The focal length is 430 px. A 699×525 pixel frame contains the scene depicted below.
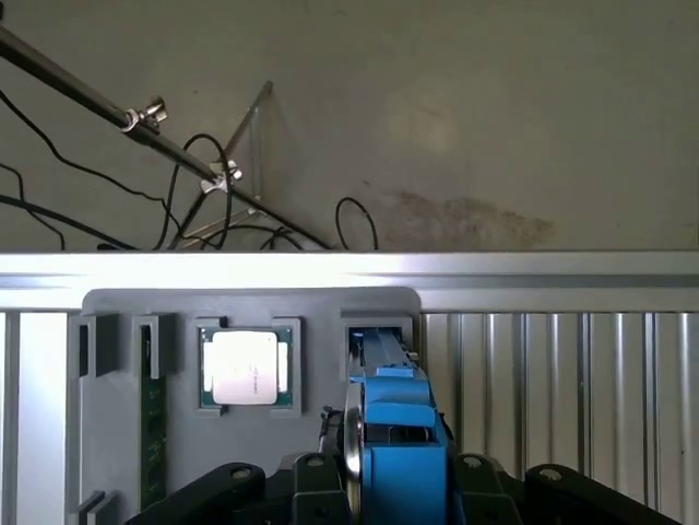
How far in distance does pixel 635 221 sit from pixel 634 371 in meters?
1.024

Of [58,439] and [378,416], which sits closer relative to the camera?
[378,416]

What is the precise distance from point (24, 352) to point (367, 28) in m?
1.123

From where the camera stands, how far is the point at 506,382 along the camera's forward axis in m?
0.267

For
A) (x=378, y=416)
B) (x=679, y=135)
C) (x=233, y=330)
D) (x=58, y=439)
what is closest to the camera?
(x=378, y=416)

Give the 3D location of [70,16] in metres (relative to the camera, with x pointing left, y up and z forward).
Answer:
(0.747, 0.672, 1.142)

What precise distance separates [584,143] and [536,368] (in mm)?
1054

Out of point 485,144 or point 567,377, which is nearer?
point 567,377

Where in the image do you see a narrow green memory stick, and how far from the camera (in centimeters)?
(152, 427), 24.7 centimeters

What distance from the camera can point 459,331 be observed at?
0.879 ft

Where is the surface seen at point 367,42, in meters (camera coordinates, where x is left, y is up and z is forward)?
(-0.049, 0.592, 1.124)

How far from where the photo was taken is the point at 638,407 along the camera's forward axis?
266mm

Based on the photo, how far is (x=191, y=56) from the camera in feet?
3.691

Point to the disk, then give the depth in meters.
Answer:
(399, 433), 0.112 meters

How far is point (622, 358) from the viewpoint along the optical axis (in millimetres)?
266

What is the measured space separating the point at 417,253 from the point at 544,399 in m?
0.121

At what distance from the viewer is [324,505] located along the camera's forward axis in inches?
3.47

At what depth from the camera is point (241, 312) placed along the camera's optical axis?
10.25 inches

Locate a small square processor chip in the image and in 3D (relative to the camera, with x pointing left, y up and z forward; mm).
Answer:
(245, 368), at (59, -58, 247)

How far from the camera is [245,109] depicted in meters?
1.114
